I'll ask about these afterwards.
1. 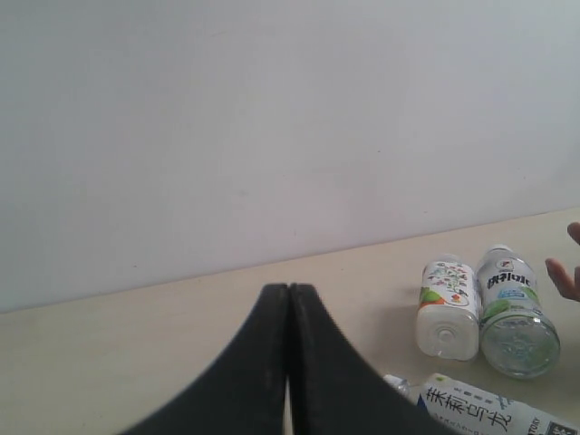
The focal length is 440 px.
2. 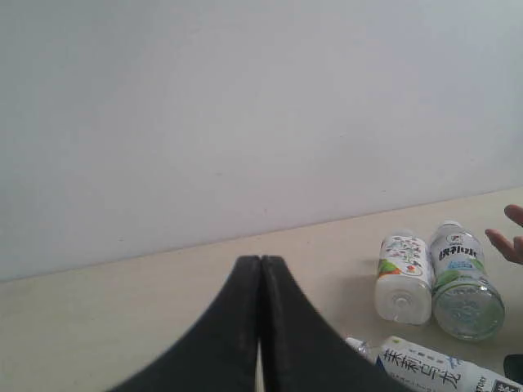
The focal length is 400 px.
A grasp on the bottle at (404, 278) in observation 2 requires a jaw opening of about 2.3in.
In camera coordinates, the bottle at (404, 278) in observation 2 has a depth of 18.2in.
